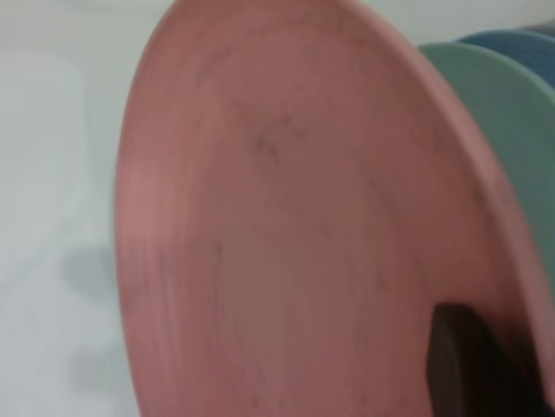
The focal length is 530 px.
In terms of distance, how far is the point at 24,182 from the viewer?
1.066ft

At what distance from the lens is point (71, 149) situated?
33.6 cm

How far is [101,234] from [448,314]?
26.6 centimetres

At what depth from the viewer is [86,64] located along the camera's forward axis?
1.126 feet

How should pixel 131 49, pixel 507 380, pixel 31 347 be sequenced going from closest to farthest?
pixel 507 380 < pixel 31 347 < pixel 131 49

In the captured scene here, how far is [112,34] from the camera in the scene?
13.80 inches

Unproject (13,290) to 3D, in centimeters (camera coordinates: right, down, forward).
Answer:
(-15.5, 4.6, 31.9)

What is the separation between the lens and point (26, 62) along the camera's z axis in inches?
13.01

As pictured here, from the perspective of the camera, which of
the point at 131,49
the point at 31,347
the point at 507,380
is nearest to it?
the point at 507,380

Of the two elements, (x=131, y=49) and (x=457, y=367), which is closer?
(x=457, y=367)

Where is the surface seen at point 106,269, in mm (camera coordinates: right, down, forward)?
(-106, 36, 339)

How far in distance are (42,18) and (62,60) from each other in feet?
0.093

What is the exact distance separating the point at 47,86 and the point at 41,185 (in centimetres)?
6.3

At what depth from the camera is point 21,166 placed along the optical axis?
0.325 metres

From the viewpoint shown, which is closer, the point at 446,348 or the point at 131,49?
the point at 446,348

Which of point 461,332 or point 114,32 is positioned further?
point 114,32

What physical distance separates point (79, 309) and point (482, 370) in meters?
0.285

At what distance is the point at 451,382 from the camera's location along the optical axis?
0.312 feet

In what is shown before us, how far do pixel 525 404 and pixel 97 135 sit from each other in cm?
30.9

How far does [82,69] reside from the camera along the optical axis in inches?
13.47

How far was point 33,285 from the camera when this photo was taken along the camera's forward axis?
12.70 inches

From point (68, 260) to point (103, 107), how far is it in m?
0.101

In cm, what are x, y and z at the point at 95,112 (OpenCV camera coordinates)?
(-11.4, -6.5, 34.3)
